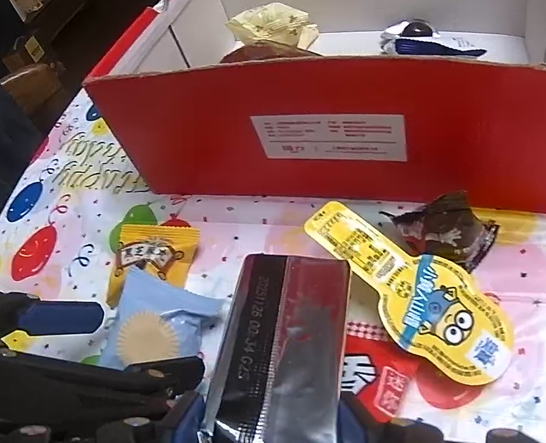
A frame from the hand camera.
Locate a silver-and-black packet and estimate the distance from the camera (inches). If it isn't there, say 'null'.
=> (281,342), 6 inches
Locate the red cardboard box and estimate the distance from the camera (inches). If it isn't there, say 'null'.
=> (344,140), 10 inches
